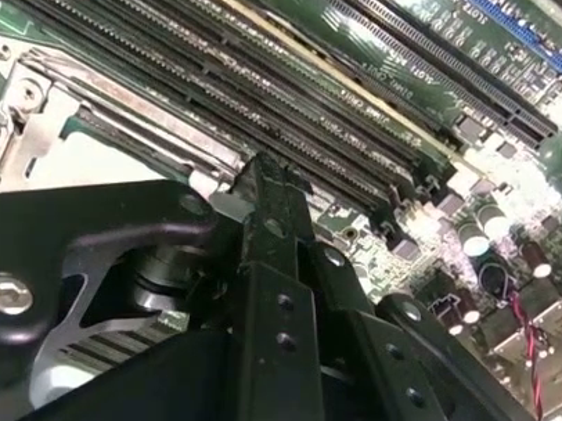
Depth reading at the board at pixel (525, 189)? 186 millimetres
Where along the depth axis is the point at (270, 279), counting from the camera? 96 millimetres
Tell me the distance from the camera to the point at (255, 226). 117 millimetres
